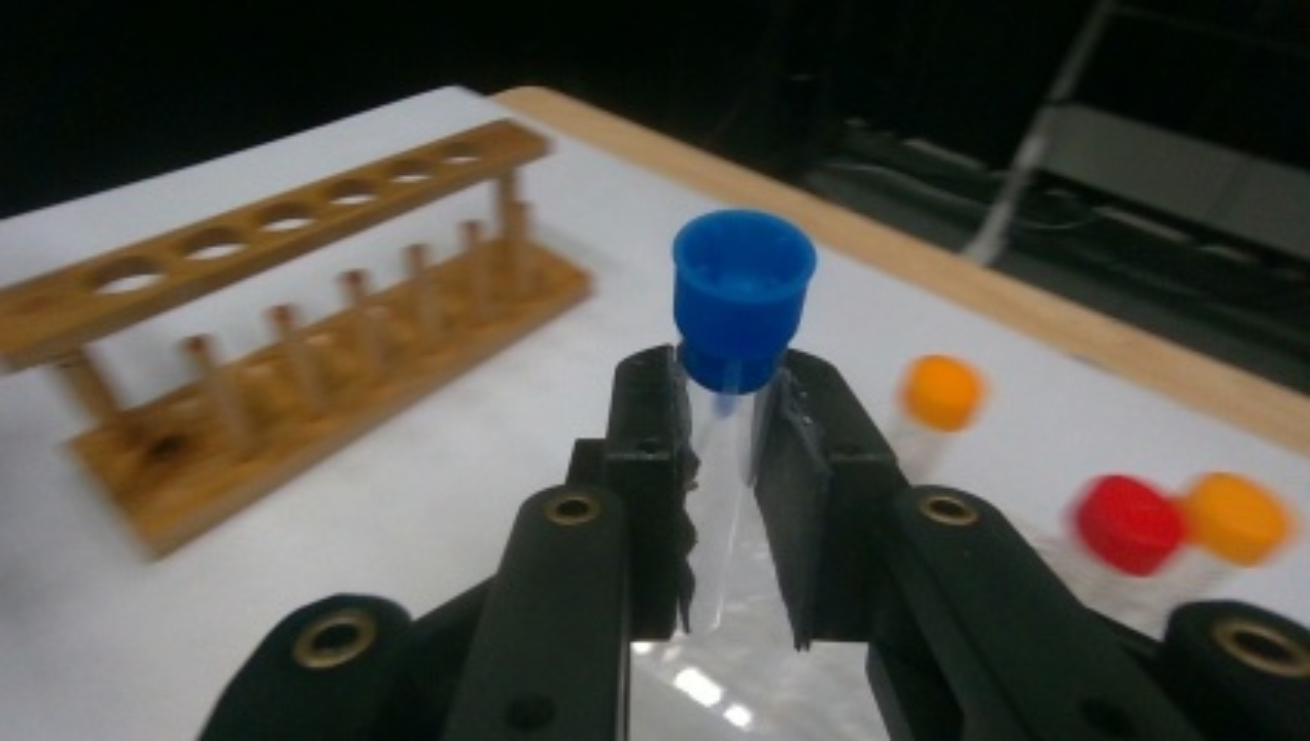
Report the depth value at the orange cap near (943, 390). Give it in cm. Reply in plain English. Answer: Its depth is about 18.0 cm.
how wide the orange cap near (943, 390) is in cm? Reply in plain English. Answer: I'd estimate 1.9 cm.
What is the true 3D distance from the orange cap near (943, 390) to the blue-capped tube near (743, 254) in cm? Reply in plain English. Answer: Estimated: 13.4 cm.
